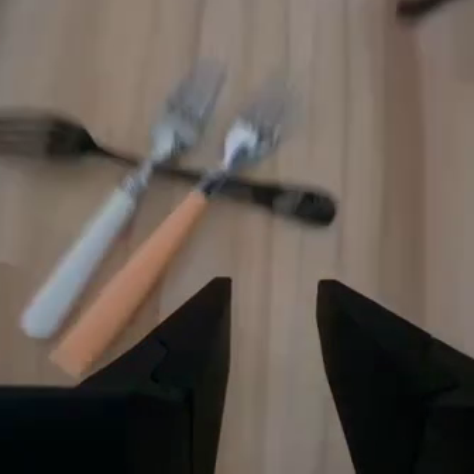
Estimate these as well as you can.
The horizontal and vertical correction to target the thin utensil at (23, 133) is 12.9 cm left and 1.8 cm up.
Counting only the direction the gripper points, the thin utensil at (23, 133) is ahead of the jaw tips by 15.1 cm.
